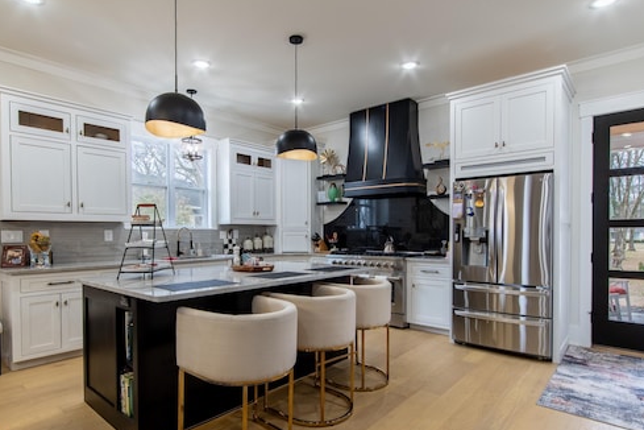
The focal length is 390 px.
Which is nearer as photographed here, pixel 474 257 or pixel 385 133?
pixel 474 257

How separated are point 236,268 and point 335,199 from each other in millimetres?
3207

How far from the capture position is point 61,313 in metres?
3.38

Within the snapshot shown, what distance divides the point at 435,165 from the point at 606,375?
2.73 m

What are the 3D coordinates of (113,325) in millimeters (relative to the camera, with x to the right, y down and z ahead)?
(-1223, 648, 2196)

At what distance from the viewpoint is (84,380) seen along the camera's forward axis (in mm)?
2521

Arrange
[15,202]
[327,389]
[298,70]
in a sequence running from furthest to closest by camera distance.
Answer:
[298,70] > [15,202] > [327,389]

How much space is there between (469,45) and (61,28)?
3.56 meters

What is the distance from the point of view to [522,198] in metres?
3.75

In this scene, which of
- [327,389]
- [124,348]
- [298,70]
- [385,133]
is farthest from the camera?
[385,133]

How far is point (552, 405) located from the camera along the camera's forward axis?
267 cm

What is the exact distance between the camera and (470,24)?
11.0ft

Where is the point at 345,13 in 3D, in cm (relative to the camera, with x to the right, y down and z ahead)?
(18, -157, 315)

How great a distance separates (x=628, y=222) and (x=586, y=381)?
5.64ft

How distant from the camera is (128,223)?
4312 mm

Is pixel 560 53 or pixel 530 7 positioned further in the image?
pixel 560 53

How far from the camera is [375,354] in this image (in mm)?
3717

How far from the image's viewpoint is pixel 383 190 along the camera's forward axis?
197 inches

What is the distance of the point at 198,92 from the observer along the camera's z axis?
4.76 m

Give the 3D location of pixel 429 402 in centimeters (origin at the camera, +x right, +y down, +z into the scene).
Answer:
(75, 131, 267)

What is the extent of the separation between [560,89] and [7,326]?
17.5 ft

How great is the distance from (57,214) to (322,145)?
3.83 metres

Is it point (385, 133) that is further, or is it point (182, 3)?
point (385, 133)
